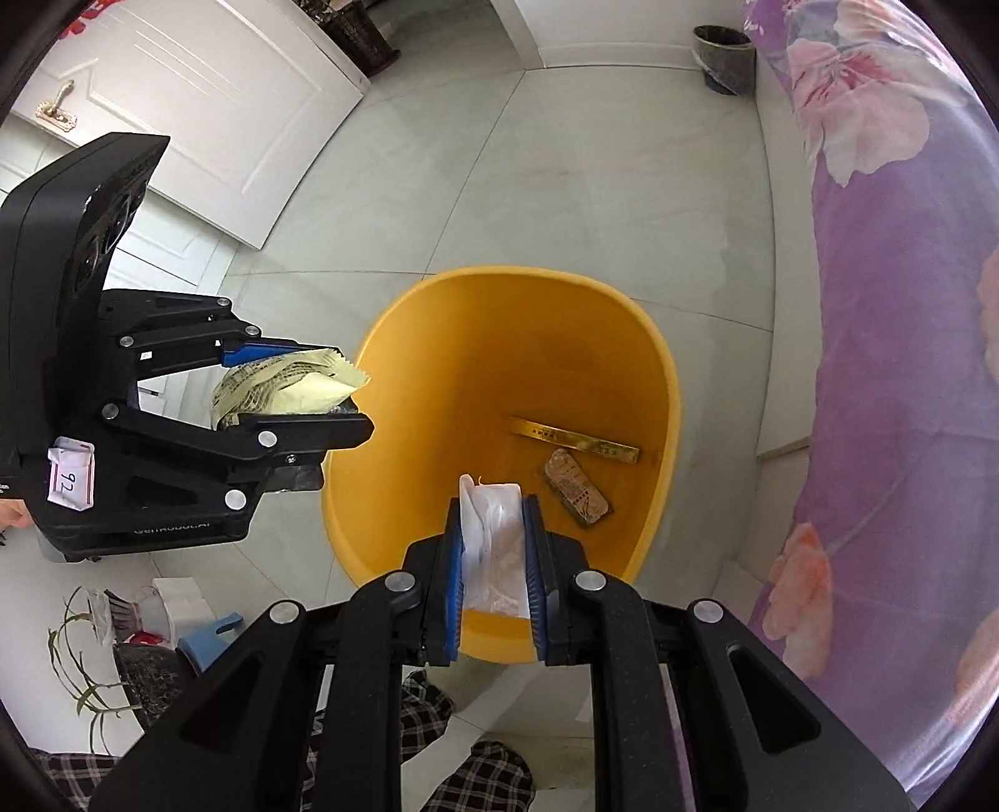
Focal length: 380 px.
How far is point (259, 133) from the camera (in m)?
0.851
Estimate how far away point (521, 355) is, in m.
0.332
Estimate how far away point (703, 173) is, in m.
0.559
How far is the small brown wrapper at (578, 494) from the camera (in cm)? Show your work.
True span ≈ 8.5 cm
Edges: (549, 457), (598, 519)
Span in pixels = √((598 - 549)² + (519 - 457)²) = 79 px
Depth = focal length × true span / span in pixels = 380 × 8.5 / 79 = 40.9 cm
